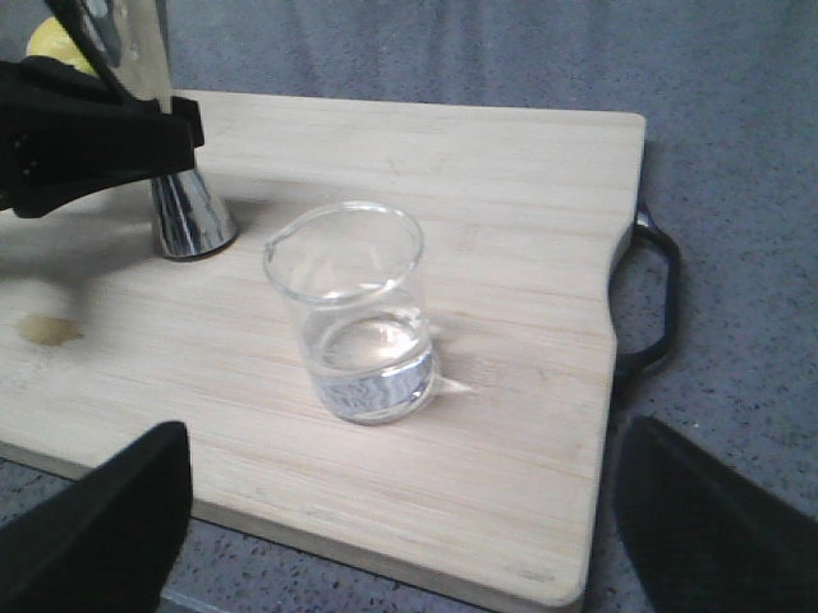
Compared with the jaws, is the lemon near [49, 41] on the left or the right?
Horizontally, the lemon near [49, 41] is offset from the gripper to the left.
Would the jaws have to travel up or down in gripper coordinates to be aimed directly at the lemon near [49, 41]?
For pointing at the lemon near [49, 41], the required vertical shift in the gripper's frame is up.
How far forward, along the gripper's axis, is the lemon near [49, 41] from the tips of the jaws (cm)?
For the fingertips to be even with the lemon near [49, 41], the arm must advance 30.9 centimeters.
